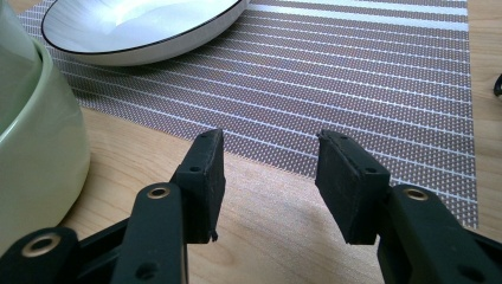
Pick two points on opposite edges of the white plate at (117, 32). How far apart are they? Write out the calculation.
Actual span ≈ 13.5 cm
Edges: (43, 33), (219, 33)
Span in the image = 219 - 43 = 176 px
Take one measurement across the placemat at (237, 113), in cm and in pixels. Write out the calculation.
Actual span ≈ 22.1 cm
Edges: (110, 113), (470, 113)
Span in the image = 470 - 110 = 360 px
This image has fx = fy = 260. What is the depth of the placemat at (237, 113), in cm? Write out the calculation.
Distance from the camera = focal length × actual span / span in the image = 260 × 22.1 / 360 = 16.0 cm
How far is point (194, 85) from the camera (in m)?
0.18
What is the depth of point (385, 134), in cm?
13.9
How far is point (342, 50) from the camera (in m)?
0.19
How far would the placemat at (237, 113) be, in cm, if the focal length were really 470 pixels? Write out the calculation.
Distance from the camera = focal length × actual span / span in the image = 470 × 22.1 / 360 = 28.9 cm
